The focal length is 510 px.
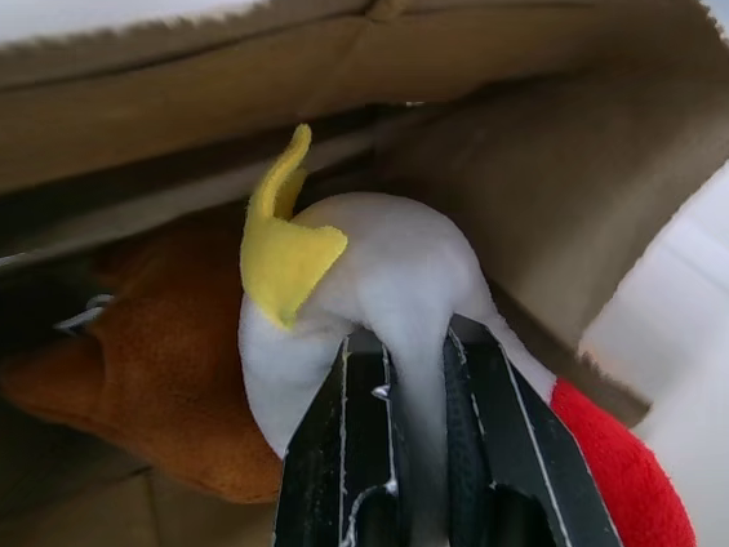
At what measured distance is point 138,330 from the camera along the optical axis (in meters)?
0.107

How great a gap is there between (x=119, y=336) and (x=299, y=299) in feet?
0.153

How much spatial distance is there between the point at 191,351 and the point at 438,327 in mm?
55

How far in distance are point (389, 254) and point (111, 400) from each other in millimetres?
67

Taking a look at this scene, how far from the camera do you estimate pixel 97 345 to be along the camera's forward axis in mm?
109

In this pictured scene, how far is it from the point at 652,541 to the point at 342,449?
5.9 centimetres

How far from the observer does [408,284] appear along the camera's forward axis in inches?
3.32

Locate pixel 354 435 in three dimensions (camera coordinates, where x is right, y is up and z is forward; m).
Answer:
(-0.001, -0.021, 0.065)

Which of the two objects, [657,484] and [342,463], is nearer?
[342,463]

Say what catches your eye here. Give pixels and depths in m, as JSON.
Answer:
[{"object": "white chicken plush toy", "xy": [386, 258], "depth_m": 0.086}, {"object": "brown plush toy", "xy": [165, 381], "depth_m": 0.105}]

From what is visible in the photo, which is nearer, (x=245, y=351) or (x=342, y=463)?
(x=342, y=463)

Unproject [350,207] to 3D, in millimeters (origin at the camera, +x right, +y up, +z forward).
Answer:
(-3, 13, 96)

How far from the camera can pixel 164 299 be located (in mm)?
112

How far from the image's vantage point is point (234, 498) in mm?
107

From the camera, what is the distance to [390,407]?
0.069 m

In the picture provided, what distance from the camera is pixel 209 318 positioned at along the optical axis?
0.111 meters

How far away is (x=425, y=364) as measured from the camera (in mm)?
80
